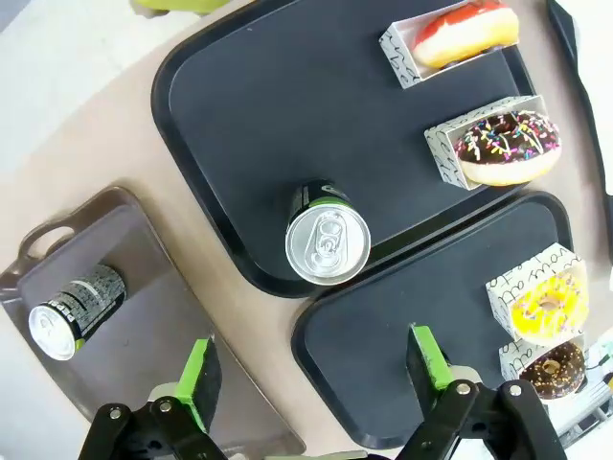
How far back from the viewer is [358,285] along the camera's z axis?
33.5 cm

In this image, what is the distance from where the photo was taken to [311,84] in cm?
28.4

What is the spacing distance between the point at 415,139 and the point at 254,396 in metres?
0.334

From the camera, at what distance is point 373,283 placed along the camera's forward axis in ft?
1.117

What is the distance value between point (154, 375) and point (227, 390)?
0.306 feet

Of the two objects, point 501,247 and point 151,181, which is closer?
point 151,181

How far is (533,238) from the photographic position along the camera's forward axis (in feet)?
1.078

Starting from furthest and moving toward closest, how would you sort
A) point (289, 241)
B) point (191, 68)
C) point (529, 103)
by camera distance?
point (191, 68) → point (529, 103) → point (289, 241)

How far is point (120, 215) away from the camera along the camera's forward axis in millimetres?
316

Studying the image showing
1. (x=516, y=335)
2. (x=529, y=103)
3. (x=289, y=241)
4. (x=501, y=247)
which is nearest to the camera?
(x=289, y=241)

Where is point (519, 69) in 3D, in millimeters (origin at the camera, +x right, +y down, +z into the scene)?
(213, -165, 273)

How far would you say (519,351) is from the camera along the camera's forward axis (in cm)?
35.1

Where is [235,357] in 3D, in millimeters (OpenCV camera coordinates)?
(-79, 136, 362)

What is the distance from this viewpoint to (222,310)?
349 mm

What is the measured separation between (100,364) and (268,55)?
0.413 meters

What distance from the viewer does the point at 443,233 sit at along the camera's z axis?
0.326m

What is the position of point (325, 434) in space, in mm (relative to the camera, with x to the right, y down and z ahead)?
(24, 263, 405)

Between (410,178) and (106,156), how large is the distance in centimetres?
29.6

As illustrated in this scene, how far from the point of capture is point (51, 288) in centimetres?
34.1

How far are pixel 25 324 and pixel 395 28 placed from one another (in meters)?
0.539

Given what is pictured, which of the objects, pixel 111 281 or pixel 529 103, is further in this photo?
pixel 111 281

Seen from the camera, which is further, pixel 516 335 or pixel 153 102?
pixel 516 335

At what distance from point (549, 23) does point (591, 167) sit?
0.173m
